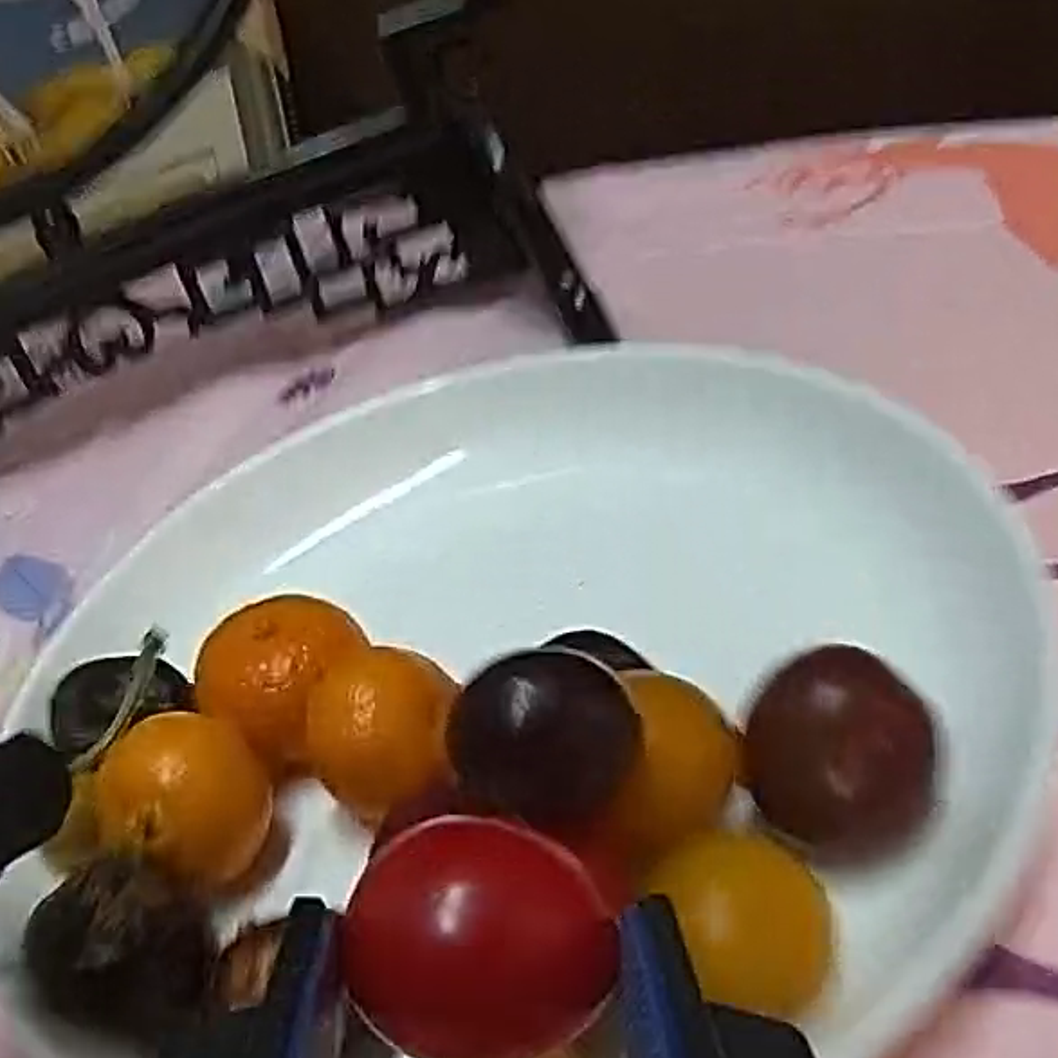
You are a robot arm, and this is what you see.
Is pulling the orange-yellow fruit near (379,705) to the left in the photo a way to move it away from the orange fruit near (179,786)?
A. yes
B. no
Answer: B. no
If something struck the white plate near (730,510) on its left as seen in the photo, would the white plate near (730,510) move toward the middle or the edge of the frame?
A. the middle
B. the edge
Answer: B. the edge
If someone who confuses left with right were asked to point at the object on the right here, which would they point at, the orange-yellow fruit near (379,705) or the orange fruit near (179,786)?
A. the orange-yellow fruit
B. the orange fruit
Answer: B. the orange fruit
